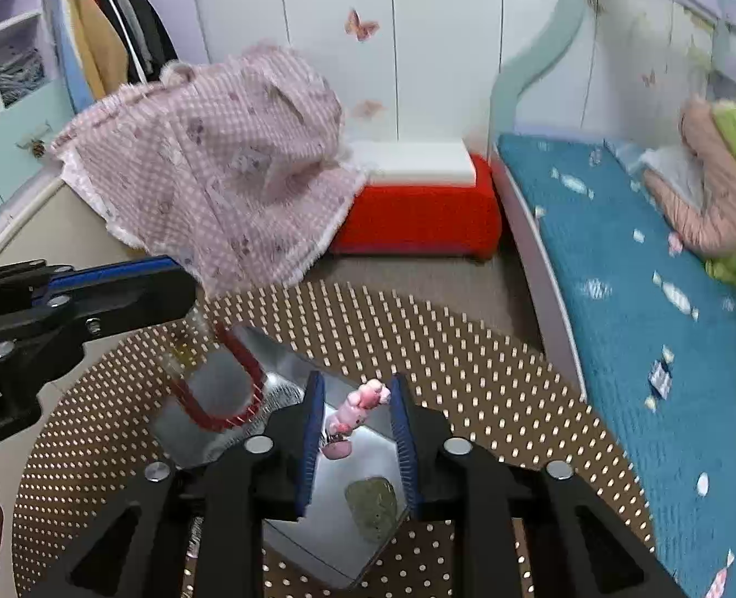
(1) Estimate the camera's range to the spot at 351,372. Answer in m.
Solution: 0.252
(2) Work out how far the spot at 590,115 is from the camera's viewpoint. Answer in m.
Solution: 1.033
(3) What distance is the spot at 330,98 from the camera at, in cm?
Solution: 93.3
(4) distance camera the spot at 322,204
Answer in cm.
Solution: 109.9
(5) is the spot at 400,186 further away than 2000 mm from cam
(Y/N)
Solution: N
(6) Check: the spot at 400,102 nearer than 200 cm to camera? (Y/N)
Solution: Y
